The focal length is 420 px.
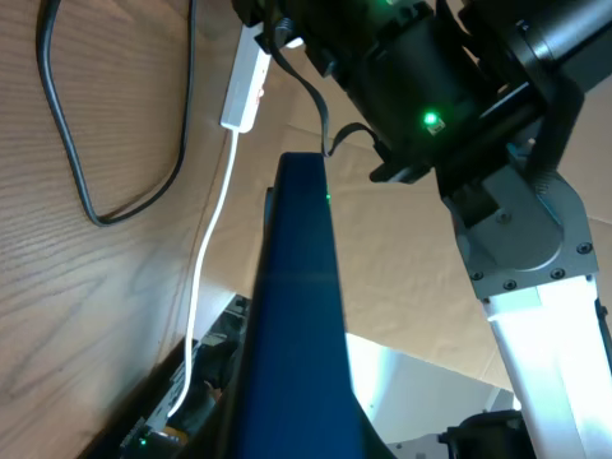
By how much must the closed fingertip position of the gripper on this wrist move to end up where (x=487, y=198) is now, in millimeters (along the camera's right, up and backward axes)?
(87, 48, -97)

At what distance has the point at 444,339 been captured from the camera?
92.6cm

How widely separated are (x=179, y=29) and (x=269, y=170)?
1.780ft

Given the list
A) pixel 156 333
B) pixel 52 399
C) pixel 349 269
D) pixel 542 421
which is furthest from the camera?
pixel 349 269

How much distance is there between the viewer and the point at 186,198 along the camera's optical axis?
17.16 inches

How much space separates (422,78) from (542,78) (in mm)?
50

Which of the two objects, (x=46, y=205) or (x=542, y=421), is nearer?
(x=46, y=205)

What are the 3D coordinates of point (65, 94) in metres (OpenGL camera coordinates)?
(-0.125, 0.070, -0.210)

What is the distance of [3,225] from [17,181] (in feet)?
0.073

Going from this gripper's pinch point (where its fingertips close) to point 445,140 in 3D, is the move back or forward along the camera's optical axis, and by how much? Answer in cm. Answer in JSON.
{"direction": "forward", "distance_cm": 9.8}

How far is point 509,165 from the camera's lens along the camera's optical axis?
0.609 feet

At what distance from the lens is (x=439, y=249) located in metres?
0.883

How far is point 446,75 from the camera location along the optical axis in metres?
0.185

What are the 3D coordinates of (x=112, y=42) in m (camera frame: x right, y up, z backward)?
(-0.112, 0.108, -0.234)

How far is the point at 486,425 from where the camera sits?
1.116ft

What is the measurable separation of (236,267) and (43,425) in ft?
1.789

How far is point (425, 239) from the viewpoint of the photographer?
34.79 inches

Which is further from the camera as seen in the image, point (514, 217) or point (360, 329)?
point (360, 329)

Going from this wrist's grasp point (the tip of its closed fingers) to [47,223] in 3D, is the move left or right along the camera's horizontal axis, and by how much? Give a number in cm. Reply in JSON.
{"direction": "left", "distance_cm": 14.2}

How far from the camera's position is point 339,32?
0.195 m

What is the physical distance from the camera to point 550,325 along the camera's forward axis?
0.749ft

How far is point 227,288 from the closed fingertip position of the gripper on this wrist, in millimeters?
743

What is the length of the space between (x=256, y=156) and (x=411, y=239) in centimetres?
38.7

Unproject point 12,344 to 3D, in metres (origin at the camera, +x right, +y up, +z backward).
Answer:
(-0.169, -0.066, -0.231)

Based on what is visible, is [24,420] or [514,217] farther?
[24,420]

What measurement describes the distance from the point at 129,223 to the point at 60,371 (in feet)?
0.390

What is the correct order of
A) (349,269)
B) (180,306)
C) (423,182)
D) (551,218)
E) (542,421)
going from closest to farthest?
(551,218) → (542,421) → (180,306) → (423,182) → (349,269)
